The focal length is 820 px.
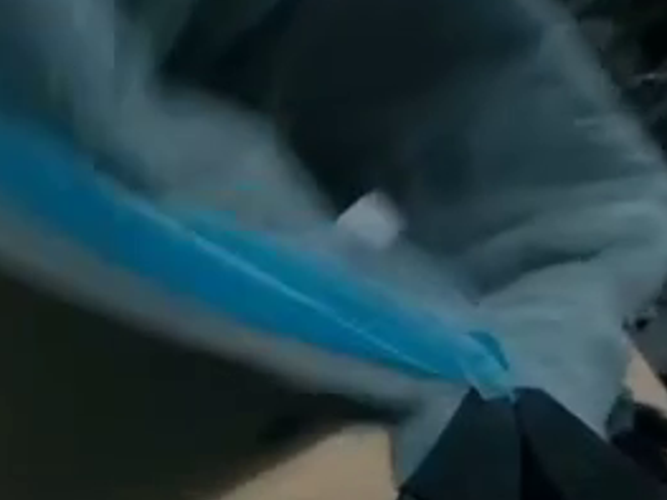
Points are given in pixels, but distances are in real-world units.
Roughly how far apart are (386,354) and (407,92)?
188 mm

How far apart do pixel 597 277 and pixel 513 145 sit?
0.233 feet

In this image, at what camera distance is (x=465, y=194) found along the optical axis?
30.6 centimetres

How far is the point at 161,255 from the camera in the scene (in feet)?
0.52

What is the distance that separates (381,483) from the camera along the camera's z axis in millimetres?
516

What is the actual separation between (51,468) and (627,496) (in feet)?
0.63

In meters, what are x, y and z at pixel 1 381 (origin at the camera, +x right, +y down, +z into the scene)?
(-0.082, 0.033, 0.216)

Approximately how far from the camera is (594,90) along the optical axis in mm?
294

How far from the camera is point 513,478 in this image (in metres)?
0.08

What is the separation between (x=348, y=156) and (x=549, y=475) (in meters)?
0.26

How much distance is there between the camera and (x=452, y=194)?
1.016 feet

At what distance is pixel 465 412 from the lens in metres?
0.10

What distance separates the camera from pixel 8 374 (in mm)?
213

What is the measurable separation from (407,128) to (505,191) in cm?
5.1

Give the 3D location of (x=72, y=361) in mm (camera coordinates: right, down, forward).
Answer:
(-61, 27, 202)

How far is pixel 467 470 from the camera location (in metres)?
0.08

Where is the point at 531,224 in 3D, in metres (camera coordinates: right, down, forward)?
(0.070, -0.009, 0.282)
